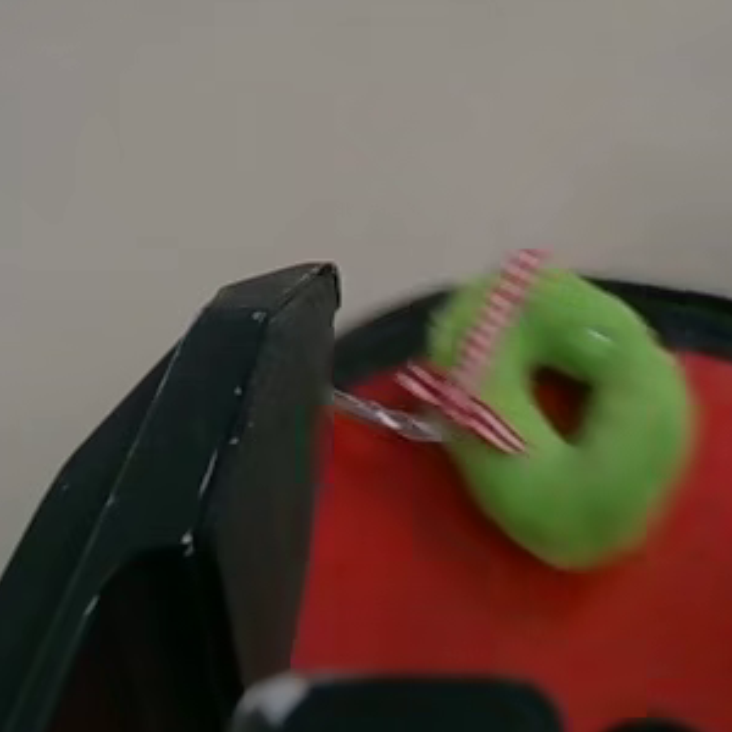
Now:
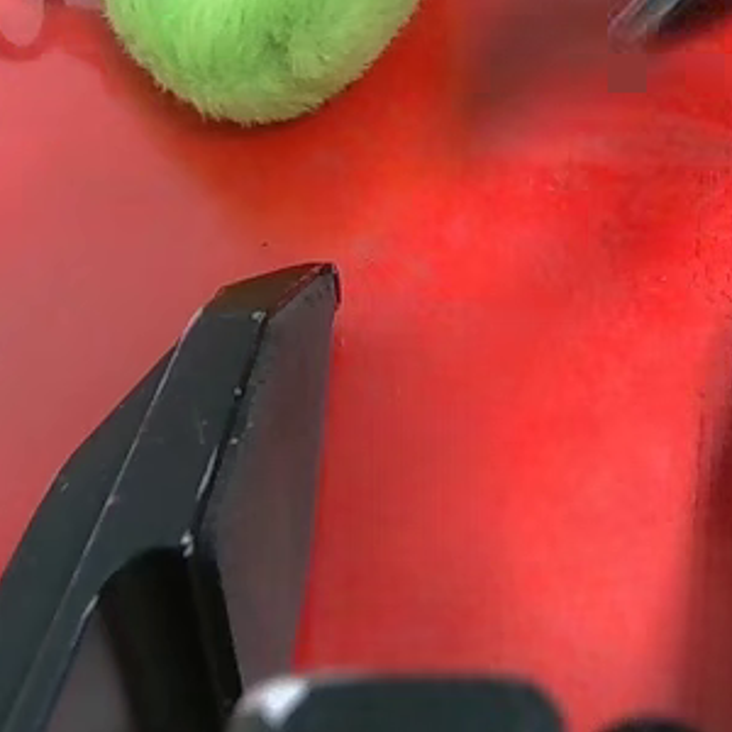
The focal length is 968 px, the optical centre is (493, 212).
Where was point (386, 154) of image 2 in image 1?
[662, 601]
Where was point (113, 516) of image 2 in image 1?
on the gripper
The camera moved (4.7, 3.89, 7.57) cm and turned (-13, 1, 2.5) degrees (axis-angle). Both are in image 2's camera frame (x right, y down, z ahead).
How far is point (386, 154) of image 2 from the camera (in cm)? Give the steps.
In image 1: (662, 601)
Lens distortion: small
Without the rotation = (662, 601) rotated by (13, -1, -2.5) degrees = (646, 356)
Parallax in x = 646 - 386 = 260 px
Pixels from centre = 646 - 493 = 153 px
Depth = (focal length * move right - pixels from centre * move ahead) / parallax = (968 * 4.7 - 153 * 7.57) / 260 = (4549.6 - 1158.21) / 260 = 3391.39 / 260 = 13.0 cm
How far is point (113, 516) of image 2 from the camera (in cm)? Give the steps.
In image 1: it moves with the camera, so can't triangulate
Depth: about 6.2 cm
